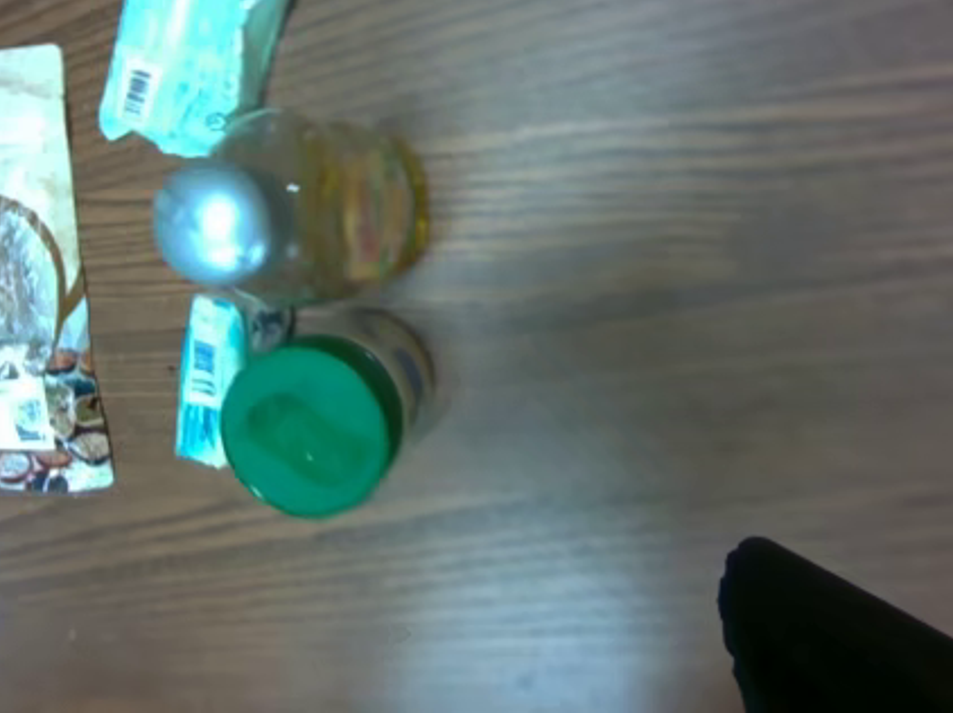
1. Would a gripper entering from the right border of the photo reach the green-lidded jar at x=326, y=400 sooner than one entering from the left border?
no
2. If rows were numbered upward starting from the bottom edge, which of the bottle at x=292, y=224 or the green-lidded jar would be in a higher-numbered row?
the bottle
